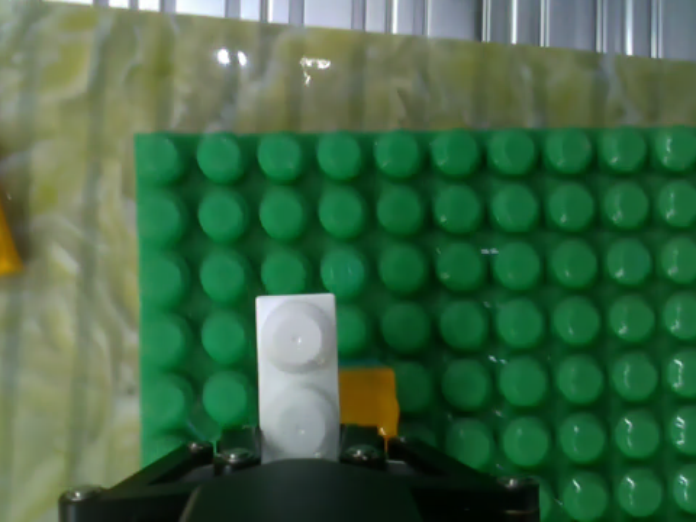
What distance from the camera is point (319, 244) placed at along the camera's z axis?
0.349m

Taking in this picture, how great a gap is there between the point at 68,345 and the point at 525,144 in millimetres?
284

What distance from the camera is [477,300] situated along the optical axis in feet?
1.182

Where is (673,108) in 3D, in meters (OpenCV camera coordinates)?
(0.216, -0.102, 0.449)

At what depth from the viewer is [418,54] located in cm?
42.1

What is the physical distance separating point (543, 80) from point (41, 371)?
36.0 cm

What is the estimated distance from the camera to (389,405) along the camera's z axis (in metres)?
0.291

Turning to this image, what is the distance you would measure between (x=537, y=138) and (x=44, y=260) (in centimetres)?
29.2

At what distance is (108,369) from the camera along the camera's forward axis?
1.250ft

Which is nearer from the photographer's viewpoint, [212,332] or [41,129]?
[212,332]

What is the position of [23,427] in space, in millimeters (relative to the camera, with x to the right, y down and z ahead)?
(-188, 96, 372)

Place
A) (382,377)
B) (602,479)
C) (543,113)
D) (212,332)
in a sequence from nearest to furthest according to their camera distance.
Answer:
1. (382,377)
2. (212,332)
3. (602,479)
4. (543,113)

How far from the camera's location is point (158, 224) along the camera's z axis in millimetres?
329

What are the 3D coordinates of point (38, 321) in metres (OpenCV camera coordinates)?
(-0.181, 0.035, 0.376)

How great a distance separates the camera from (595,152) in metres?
0.375

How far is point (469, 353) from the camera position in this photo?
0.359 metres

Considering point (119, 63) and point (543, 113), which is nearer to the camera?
point (119, 63)

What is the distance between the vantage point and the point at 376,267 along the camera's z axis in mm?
352

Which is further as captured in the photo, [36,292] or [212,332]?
[36,292]

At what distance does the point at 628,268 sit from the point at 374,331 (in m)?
0.145

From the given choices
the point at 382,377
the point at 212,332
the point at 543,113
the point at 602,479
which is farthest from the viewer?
the point at 543,113

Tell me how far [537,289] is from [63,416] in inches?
11.03

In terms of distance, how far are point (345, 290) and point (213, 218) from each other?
78 mm
